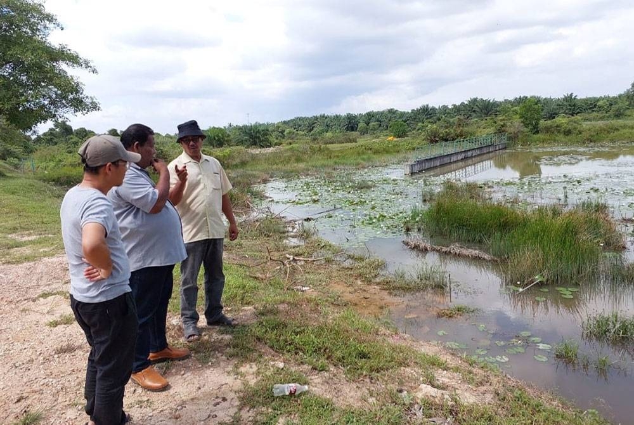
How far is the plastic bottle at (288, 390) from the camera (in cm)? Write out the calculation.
Opposite edges: (272, 391), (308, 389)
True size ≈ 23.5 cm
Size in the image = √((308 - 272)² + (391 - 389)²) = 36 px
Focal length ≈ 410 px
Distance = focal length × true size / size in the image = 410 × 23.5 / 36 = 267.6 cm
